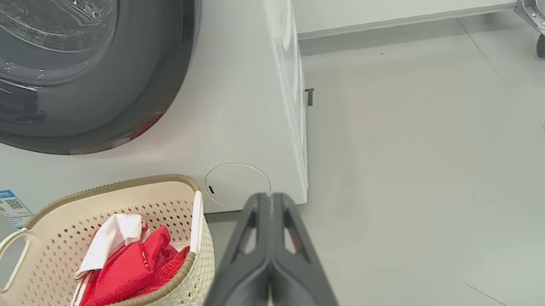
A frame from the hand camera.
distance the point at (x=143, y=160) and the point at (x=344, y=63)
Give it in cm.
Answer:
70.8
distance the point at (x=25, y=8) and the point at (x=395, y=10)
Give it in cm.
Answer:
85.7
distance the point at (x=288, y=186) and the point at (x=27, y=302)
Give it in cm.
Answer:
41.7
Which one is closer to the lens, the point at (x=344, y=63) or the point at (x=27, y=302), in this image?
Answer:
point at (x=27, y=302)
Of the two, the point at (x=143, y=160) and the point at (x=479, y=155), which one is farther back?
Answer:
point at (x=479, y=155)
whats closer to the camera the point at (x=395, y=10) or the point at (x=25, y=8)
Answer:
point at (x=25, y=8)
How far away from the viewer does the point at (x=288, y=186) sit in cm?
Answer:
62.2
